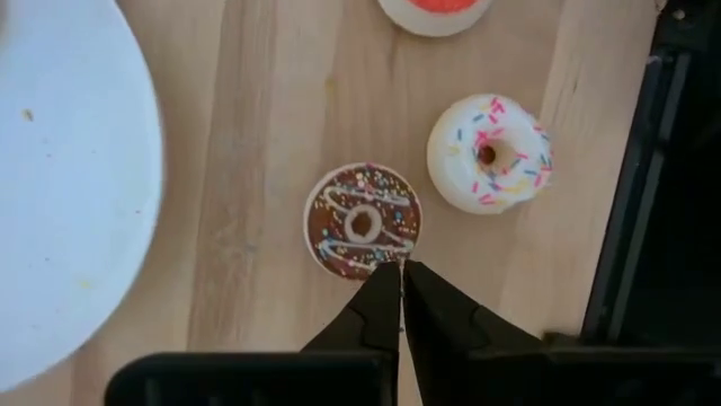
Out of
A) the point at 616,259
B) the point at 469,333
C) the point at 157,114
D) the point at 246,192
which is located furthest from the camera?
the point at 616,259

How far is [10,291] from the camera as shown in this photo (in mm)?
142

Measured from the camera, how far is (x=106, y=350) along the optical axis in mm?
158

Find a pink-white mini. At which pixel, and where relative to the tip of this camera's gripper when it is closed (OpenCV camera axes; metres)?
[489,152], offset (0.040, -0.041, 0.036)

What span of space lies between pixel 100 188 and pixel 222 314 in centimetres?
7.1

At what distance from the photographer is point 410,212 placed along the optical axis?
0.15m

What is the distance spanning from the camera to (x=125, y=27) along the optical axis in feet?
0.42

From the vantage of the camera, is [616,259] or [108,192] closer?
[108,192]

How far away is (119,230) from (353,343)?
11.9cm

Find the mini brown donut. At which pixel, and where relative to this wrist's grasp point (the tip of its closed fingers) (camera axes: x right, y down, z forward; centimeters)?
(363, 221), offset (-1.0, -1.3, 3.9)

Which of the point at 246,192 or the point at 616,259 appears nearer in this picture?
the point at 246,192

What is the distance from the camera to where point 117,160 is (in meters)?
0.14

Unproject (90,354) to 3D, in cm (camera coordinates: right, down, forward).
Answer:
(-11.9, 6.5, 15.7)

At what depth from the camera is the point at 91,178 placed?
0.14m

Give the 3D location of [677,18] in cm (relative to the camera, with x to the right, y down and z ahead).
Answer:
(13.7, -8.2, 15.7)

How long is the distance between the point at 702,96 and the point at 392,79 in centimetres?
13.9

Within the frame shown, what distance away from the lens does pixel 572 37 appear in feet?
0.54

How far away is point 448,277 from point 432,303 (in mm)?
99

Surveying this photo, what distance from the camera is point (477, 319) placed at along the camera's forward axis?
6.9 cm

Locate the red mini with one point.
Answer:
(436, 7)
